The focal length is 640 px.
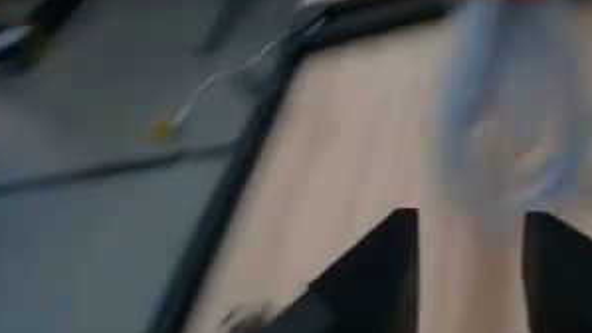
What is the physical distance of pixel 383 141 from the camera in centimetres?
58.4

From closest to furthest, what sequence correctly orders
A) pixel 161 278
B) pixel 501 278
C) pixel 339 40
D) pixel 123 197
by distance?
1. pixel 501 278
2. pixel 339 40
3. pixel 161 278
4. pixel 123 197

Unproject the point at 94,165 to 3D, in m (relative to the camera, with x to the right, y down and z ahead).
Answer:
(-0.782, -0.009, 2.760)

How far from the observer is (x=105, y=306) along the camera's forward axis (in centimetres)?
210.2

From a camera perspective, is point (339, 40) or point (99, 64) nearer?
point (339, 40)

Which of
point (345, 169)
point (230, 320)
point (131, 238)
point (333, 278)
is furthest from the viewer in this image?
point (131, 238)

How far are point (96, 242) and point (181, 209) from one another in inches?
13.50

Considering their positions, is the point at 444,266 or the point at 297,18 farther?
the point at 297,18

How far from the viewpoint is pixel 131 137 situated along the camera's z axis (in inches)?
108.46

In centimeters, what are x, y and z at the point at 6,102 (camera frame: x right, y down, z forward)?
(-149.5, -34.8, 373.0)

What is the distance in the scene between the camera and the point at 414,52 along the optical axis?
647 millimetres

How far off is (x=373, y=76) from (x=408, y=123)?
10.0 centimetres

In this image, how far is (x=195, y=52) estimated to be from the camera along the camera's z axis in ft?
9.83

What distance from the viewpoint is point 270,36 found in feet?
8.97

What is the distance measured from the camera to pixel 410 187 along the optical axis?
52.7 centimetres

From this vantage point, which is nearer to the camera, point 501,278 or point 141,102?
point 501,278

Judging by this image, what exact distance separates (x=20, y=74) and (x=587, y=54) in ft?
12.70

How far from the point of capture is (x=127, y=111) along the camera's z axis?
2.95 m

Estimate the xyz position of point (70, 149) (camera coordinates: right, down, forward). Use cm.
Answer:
(-93.6, -7.7, 296.3)

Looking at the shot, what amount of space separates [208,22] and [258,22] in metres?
0.35

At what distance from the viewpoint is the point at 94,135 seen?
2945 millimetres

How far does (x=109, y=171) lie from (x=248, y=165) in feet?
6.94

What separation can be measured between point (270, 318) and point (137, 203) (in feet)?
6.41
